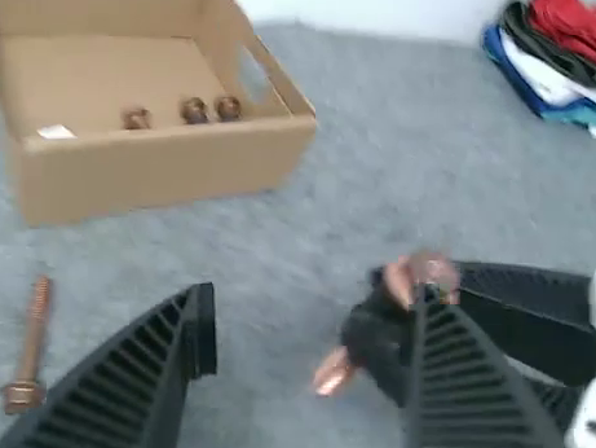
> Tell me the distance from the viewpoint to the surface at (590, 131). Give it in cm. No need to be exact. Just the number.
68
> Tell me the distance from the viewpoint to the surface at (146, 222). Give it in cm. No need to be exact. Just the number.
37
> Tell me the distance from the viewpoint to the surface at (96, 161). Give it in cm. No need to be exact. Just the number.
31
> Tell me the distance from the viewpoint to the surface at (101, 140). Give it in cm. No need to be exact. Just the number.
30
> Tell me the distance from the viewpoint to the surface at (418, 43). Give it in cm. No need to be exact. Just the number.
67
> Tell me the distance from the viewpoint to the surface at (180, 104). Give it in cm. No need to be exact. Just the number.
44
